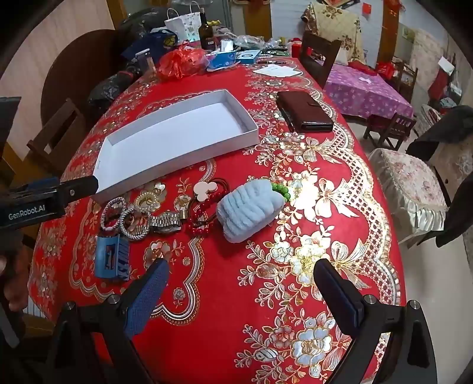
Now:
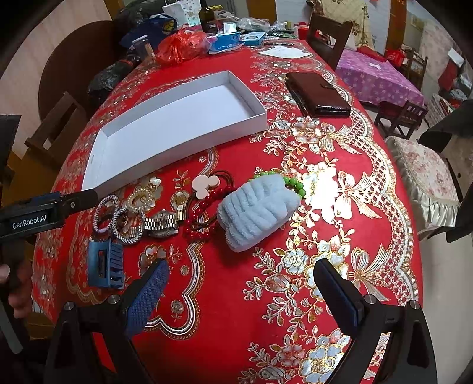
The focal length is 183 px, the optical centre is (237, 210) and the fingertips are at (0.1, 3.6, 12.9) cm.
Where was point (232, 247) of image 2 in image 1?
[229, 238]
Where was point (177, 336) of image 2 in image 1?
[178, 321]
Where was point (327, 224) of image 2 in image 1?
[309, 222]
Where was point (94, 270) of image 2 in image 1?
[101, 263]
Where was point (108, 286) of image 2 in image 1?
[115, 276]
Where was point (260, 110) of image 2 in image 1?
[252, 127]
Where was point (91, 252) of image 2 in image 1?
[99, 247]
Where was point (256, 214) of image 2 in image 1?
[248, 209]
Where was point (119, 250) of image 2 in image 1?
[126, 245]
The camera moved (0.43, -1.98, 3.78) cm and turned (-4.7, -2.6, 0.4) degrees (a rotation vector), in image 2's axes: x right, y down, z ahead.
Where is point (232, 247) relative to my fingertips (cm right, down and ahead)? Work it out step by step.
Match in image 1: (229, 238)
Lens distortion: small
Without the rotation = (229, 238) rotated by (4.7, 2.6, -0.4) degrees = (237, 223)
Parallax in y = 223 - 247 = -24 px
Pixels from centre = 223 - 210 = 13 px
Depth = (focal length * move down - pixels from centre * move ahead) / parallax = (183 * (-1.98) - 13 * 3.78) / (-24) = (-362.34 - 49.14) / (-24) = -411.48 / (-24) = 17.1 cm
Right of the camera = (x - centre x) * depth / focal length = (232 - 237) * 17.1 / 183 = -0.5 cm
Down from the camera = (y - centre y) * depth / focal length = (247 - 210) * 17.1 / 183 = 3.5 cm
Offset = (right, down, depth) - fingertips = (-0.5, 3.5, 17.1) - (0.1, 3.6, 12.9) = (-0.6, -0.1, 4.2) cm
Between the fingers? no
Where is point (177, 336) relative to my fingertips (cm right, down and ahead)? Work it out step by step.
Match in image 1: (178, 321)
Lens distortion: too large to triangulate
Estimated depth ~ 15.9 cm
Right of the camera ~ -6.7 cm
Down from the camera ~ 14.0 cm
Offset = (right, down, depth) - fingertips = (-6.7, 14.0, 15.9) - (0.1, 3.6, 12.9) = (-6.8, 10.4, 3.0) cm
Between the fingers? no
